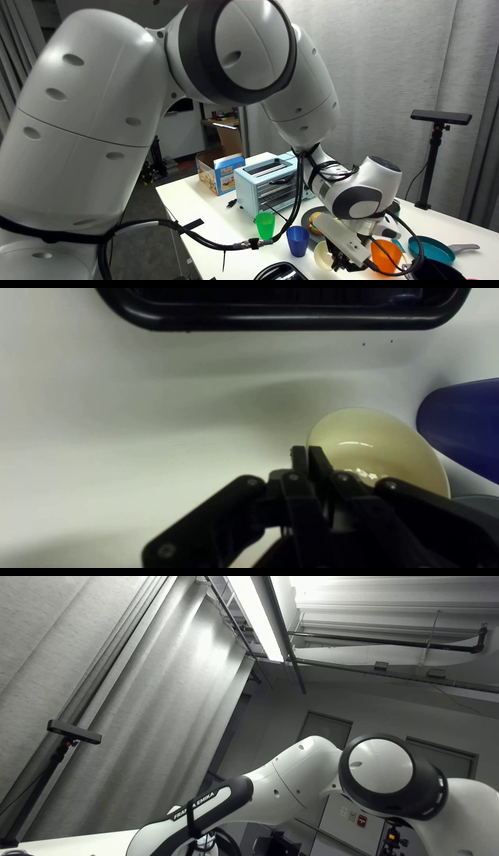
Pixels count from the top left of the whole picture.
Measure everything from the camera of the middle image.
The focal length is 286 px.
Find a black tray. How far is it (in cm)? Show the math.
Position in the image: (289, 323)
Opposite edges: (112, 310), (459, 310)
Apparent size = 459 − 112 = 347 px
Real size ≈ 22.2 cm
Distance = focal length × real size ÷ apparent size = 286 × 22.2 ÷ 347 = 18.3 cm
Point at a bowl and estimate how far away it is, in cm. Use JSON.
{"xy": [374, 443], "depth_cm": 18.6}
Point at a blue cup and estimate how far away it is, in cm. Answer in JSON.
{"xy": [463, 424], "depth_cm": 18.9}
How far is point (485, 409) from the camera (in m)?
0.177
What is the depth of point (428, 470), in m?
0.171
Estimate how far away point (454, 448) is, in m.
0.200
